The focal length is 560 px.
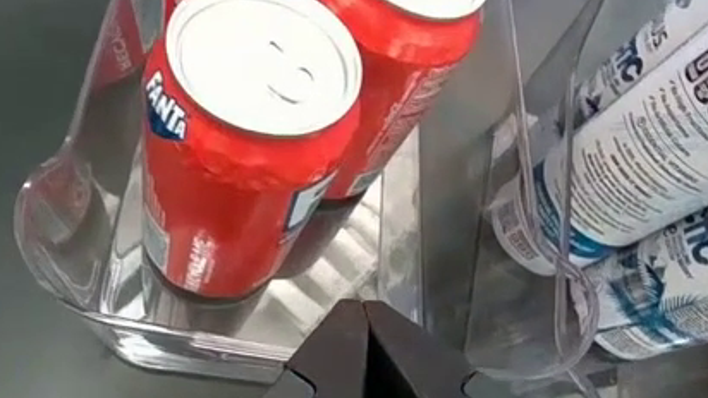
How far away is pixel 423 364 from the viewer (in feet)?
0.249

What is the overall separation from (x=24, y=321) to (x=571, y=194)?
244 millimetres

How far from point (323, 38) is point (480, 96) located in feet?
0.709

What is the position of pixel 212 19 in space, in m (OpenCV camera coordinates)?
(-0.037, -0.047, 0.145)

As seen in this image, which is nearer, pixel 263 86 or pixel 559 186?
pixel 263 86

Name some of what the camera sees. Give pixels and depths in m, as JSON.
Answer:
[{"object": "red cans", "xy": [255, 141], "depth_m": 0.137}]

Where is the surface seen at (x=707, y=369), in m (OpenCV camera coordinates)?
(0.193, 0.094, 0.314)

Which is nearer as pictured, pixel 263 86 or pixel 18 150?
pixel 263 86

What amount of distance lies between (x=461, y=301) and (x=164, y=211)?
0.169m

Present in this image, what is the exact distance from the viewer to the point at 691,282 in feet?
0.804

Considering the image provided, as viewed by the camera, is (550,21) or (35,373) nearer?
(35,373)

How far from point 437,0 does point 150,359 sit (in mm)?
174

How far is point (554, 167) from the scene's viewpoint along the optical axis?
27.5cm

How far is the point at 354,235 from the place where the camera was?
0.284m

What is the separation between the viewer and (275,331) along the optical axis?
0.814 feet

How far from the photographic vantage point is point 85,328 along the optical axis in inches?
8.75

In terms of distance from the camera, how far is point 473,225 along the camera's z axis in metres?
0.309

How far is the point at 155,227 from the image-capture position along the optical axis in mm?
185
